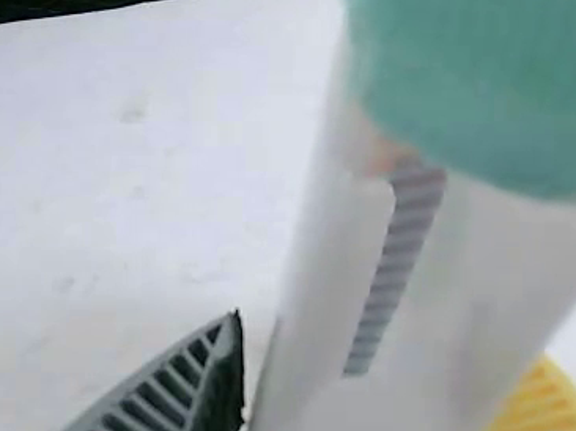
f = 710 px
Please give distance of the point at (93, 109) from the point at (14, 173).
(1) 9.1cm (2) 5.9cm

2

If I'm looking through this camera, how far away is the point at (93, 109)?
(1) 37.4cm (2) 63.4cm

1

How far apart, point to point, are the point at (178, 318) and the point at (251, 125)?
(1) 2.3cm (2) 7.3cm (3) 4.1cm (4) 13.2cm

4

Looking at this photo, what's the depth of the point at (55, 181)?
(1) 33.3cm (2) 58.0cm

1

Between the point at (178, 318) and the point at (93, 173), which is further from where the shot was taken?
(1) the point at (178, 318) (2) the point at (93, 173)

2

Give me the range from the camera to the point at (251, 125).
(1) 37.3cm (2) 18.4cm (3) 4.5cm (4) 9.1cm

1

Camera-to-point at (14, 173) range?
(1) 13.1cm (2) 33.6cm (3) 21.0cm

2

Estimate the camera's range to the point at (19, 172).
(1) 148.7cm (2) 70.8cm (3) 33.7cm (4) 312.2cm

3

